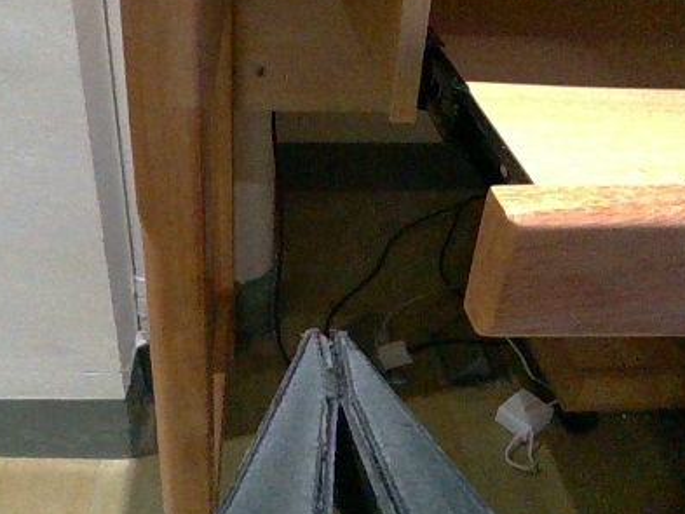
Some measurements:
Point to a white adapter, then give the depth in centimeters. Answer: column 522, row 415, 103.3 centimetres
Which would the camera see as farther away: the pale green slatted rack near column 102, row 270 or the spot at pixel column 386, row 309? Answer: The camera can't see the pale green slatted rack from here.
